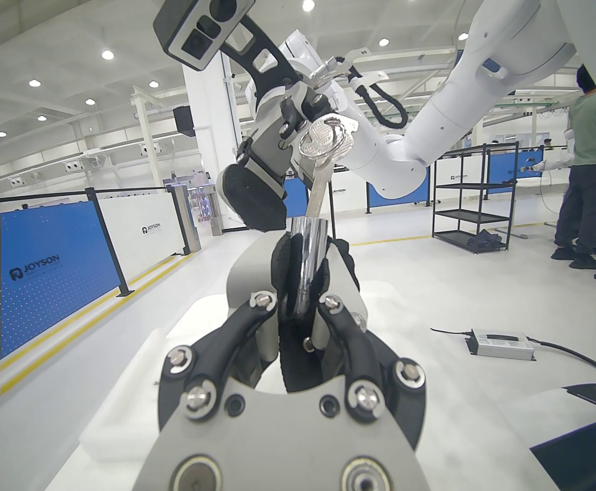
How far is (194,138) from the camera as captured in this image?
5.361m

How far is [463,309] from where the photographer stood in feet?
4.847

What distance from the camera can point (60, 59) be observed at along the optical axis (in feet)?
11.631

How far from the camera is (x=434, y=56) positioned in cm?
481.5

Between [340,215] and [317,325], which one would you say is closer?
[317,325]

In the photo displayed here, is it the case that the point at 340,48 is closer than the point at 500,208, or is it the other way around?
the point at 500,208

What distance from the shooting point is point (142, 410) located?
330mm

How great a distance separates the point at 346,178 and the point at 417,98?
10.630 feet

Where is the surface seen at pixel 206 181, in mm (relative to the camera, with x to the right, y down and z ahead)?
(-1795, -1561, 5083)

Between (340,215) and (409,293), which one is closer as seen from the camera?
(409,293)

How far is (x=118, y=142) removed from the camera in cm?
533.6

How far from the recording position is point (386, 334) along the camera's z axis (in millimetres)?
448

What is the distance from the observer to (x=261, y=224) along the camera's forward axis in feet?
0.698

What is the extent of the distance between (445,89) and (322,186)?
0.387m

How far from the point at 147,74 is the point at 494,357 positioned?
6984 mm

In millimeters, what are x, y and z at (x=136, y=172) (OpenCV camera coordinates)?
(-3641, -1897, 5328)

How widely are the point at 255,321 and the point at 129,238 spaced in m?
3.202
